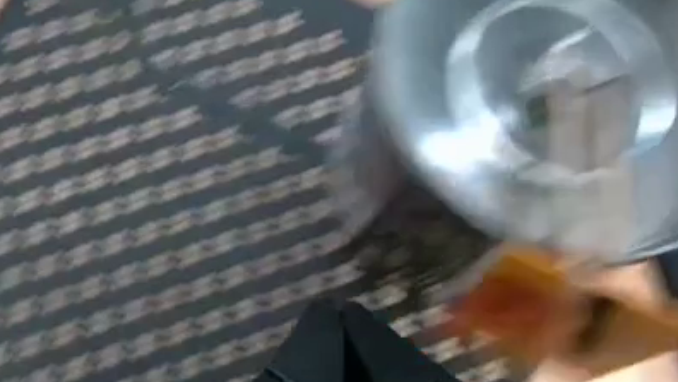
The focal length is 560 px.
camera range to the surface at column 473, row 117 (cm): 10.9
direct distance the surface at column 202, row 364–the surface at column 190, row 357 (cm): 0.4
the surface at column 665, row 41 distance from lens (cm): 11.5
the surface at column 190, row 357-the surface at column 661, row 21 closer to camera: surface at column 661, row 21
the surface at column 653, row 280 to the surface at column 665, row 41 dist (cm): 27.3
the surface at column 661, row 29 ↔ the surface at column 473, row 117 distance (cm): 4.0
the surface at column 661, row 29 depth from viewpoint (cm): 11.4
